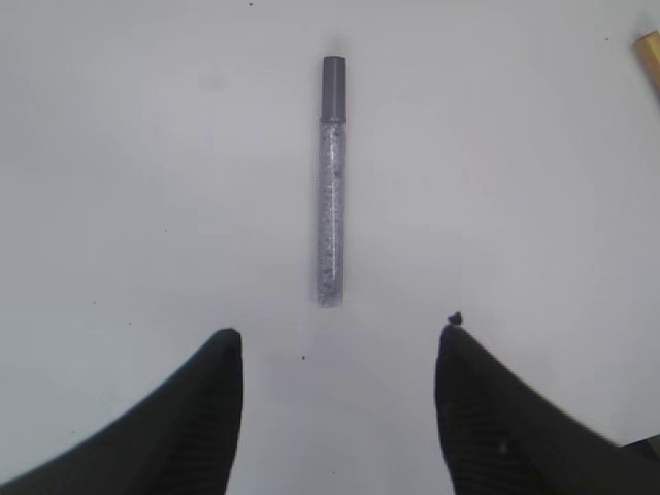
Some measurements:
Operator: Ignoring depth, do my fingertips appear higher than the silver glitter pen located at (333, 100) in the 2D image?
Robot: No.
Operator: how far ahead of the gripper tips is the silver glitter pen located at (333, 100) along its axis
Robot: The approach depth from the fingertips to the silver glitter pen located at (333, 100) is about 16.4 cm.
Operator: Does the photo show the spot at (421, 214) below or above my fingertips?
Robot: In the photo, the spot at (421, 214) is above the fingertips.
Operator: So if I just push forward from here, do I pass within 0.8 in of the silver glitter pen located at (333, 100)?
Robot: no
